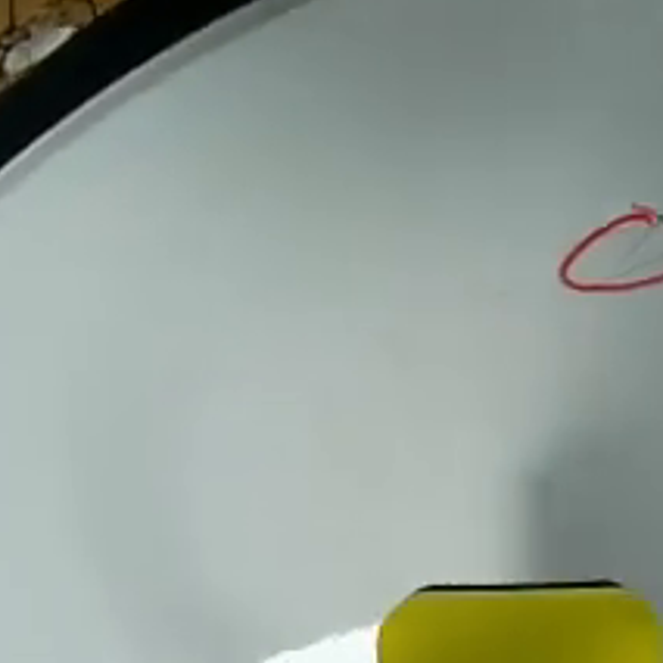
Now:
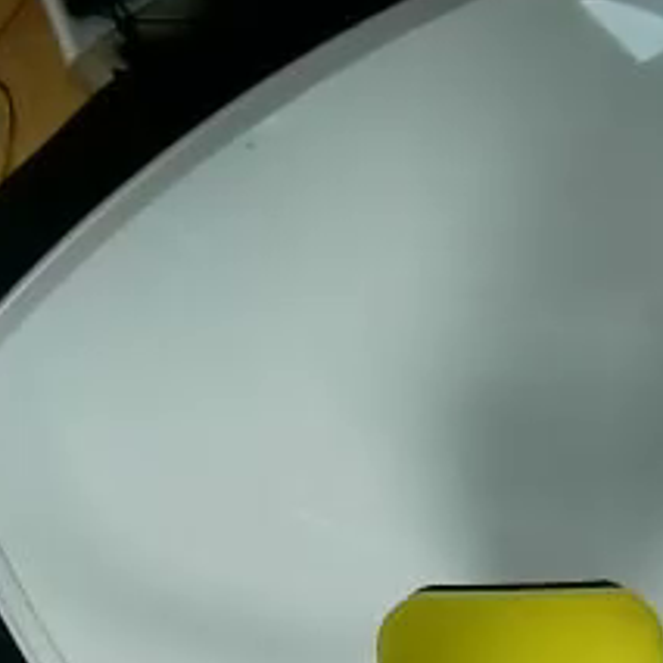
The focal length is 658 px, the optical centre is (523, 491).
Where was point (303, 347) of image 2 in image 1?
[3, 388]
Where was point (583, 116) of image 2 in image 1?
[240, 188]
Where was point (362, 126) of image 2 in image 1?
[81, 191]
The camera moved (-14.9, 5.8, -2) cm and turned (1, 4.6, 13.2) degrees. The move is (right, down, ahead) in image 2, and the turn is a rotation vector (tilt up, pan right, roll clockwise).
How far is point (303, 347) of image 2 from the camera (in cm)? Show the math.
In image 1: (3, 388)
Lens distortion: too large to triangulate
Estimated depth ≈ 19.7 cm
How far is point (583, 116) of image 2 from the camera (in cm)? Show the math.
In image 1: (240, 188)
Lens distortion: too large to triangulate
Estimated depth ≈ 20.0 cm
